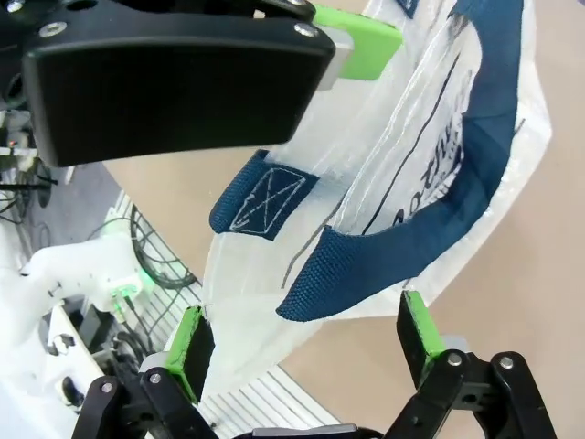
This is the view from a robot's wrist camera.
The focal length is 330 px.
**Question:** Say which is more distant from the camera: the point at (68, 326) or the point at (536, 98).
**Answer:** point at (68, 326)

**Question:** Say which is more distant from the camera: the point at (573, 185) or the point at (131, 236).
**Answer:** point at (131, 236)

**Question:** Say which is more distant from the camera: the point at (206, 337) or the point at (96, 369).
**Answer:** point at (96, 369)

